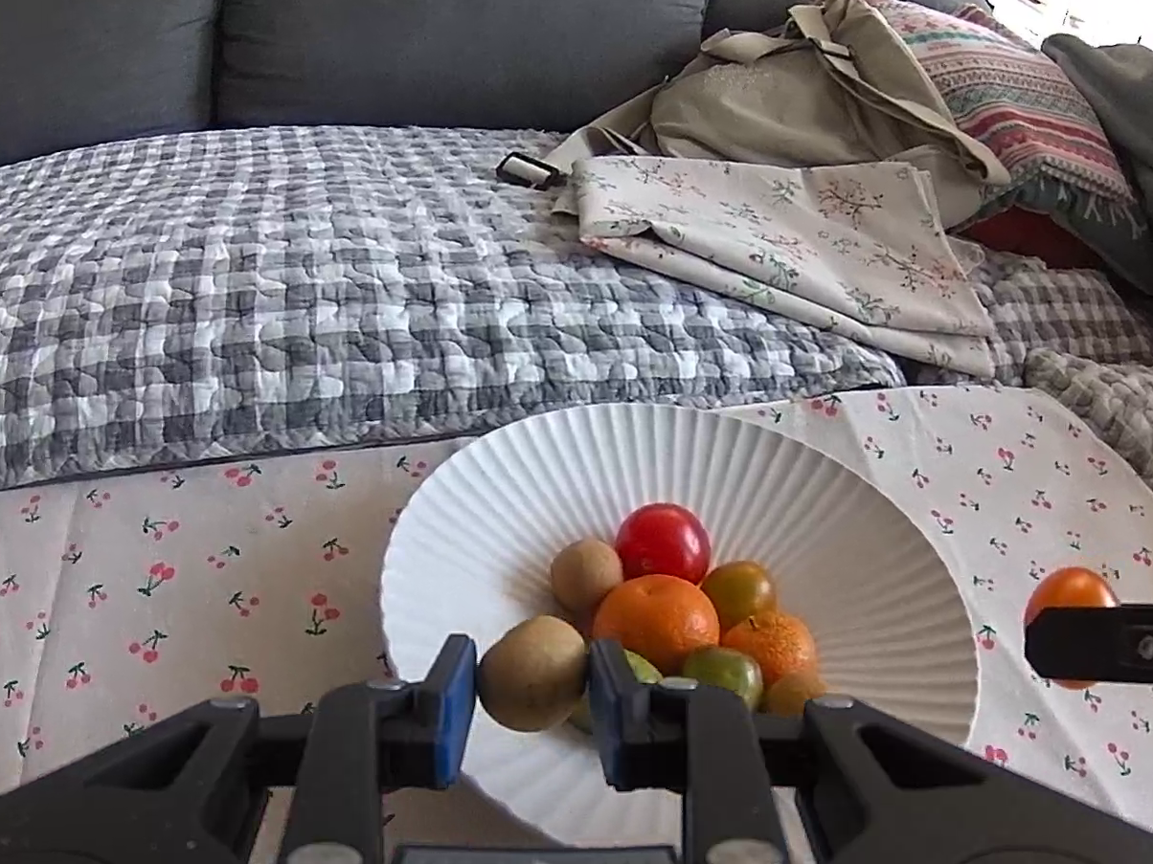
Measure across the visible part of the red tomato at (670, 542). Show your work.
Real span: about 3.6 cm
Edge pixels: (615, 538), (711, 546)
Span in pixels = sqrt((711 - 615)^2 + (546 - 538)^2) = 96 px
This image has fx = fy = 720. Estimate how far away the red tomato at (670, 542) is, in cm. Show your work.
Depth = focal length * real span / span in pixels = 720 * 3.6 / 96 = 27.0 cm
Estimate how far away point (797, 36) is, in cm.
62.7
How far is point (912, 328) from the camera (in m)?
0.428
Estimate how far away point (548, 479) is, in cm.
29.0
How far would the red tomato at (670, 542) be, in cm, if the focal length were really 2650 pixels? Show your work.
Depth = focal length * real span / span in pixels = 2650 * 3.6 / 96 = 99.4 cm
